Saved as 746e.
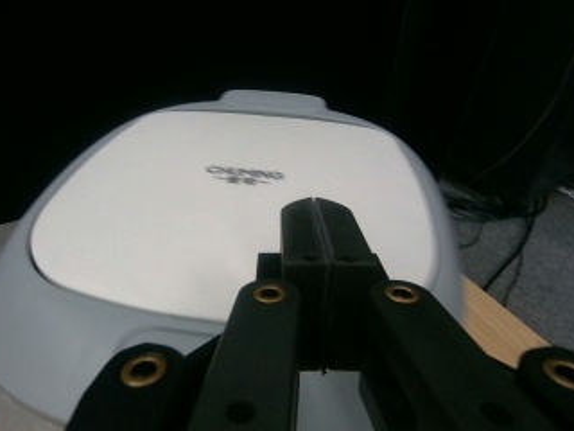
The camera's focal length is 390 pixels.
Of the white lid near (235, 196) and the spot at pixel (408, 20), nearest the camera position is the white lid near (235, 196).
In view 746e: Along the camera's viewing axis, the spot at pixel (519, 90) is 1.22 meters out.
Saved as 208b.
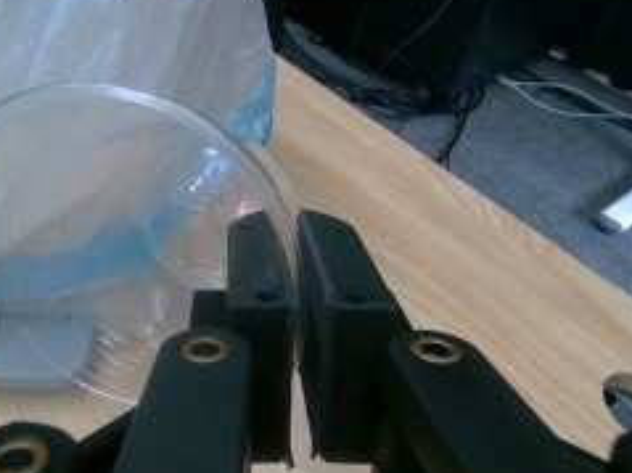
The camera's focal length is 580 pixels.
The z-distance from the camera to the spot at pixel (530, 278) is 0.44 meters.
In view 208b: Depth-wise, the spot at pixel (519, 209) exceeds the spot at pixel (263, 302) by 1.41 meters.
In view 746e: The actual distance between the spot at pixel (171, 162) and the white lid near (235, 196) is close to 0.04 meters.
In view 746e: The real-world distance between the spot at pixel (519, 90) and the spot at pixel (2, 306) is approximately 1.43 meters.
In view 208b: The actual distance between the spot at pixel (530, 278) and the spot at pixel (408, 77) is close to 1.33 meters.
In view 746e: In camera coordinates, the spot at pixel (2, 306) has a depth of 0.13 meters.
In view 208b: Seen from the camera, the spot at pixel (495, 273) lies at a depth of 0.44 meters.
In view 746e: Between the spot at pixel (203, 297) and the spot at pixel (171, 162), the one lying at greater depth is the spot at pixel (171, 162).
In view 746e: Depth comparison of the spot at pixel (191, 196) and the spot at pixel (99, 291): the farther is the spot at pixel (191, 196).
